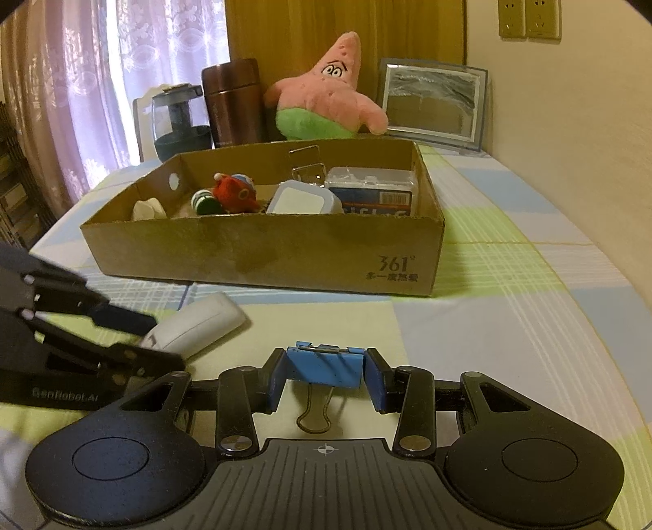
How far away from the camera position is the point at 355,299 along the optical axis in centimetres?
22.6

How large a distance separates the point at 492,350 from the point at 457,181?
0.29 meters

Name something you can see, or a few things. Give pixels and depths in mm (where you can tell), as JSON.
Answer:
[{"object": "brown flask", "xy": [233, 102], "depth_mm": 457}, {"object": "cardboard box", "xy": [285, 253], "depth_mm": 214}, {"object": "checked cloth", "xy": [509, 294], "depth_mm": 218}, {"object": "clear packet", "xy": [373, 190]}, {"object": "blue binder clip", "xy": [325, 367], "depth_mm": 136}, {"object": "pink plush star", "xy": [326, 98], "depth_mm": 442}]

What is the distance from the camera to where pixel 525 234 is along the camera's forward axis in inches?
11.13

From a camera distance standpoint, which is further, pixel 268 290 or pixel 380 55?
pixel 380 55

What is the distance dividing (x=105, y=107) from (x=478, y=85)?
166.9 centimetres

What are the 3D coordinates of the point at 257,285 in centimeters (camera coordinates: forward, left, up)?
(24.5, 5.5, -0.2)

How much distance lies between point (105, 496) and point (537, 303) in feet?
0.91

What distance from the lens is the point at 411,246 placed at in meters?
0.20

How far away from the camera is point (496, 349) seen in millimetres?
180

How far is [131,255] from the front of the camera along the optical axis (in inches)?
9.58

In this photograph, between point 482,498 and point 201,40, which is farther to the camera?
point 201,40

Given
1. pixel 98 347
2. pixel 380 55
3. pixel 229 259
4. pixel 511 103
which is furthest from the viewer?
pixel 380 55

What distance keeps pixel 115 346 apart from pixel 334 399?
12.5 centimetres

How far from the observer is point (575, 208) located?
299 millimetres

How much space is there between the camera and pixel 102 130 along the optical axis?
3.830 feet

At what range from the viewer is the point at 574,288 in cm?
21.4

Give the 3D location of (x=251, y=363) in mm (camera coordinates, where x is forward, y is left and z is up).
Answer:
(187, 47, -52)
